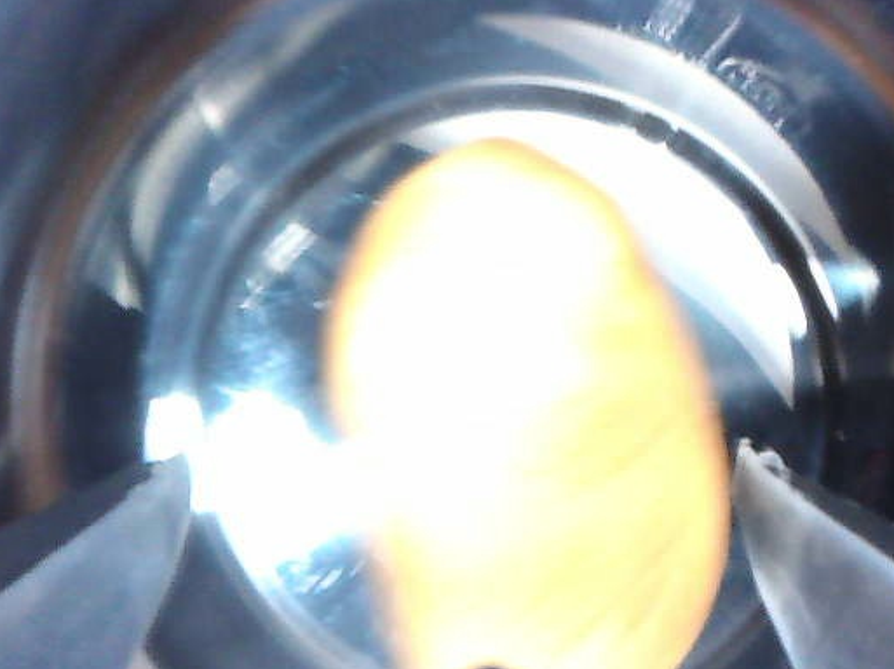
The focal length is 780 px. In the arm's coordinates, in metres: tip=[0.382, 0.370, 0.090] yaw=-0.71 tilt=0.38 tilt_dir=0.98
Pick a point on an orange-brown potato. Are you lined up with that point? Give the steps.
Orange-brown potato: pixel (520, 422)
Going straight down, the gripper lands at: (480, 466)
Gap right in the image ≈ 0.006 m
Gap up in the image ≈ 0.011 m
Image right, in the arm's axes = (cos(yaw), sin(yaw)) = (cos(-0.71), sin(-0.71)) = (0.758, -0.652)
Image up, in the arm's axes = (-sin(yaw), cos(yaw)) = (0.652, 0.758)
Move = gap right · image right + gap up · image up = 0.006 · (0.758, -0.652) + 0.011 · (0.652, 0.758) = (0.012, 0.004) m
Target = tip + move = (0.382, 0.370) + (0.012, 0.004) = (0.394, 0.374) m
Length of the move = √(0.012² + 0.004²) = 0.013 m
Lined up (within 0.02 m)? 0.013 < 0.02, so yes
